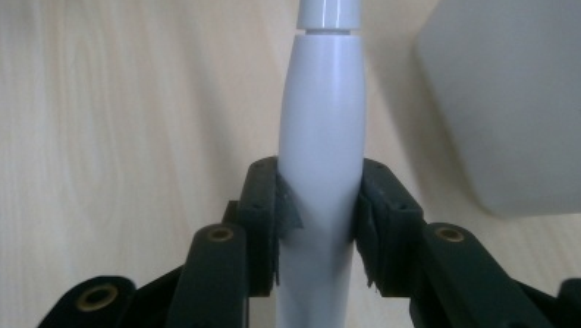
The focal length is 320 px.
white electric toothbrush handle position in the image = (x=322, y=132)
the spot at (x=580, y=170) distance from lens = 14.0cm
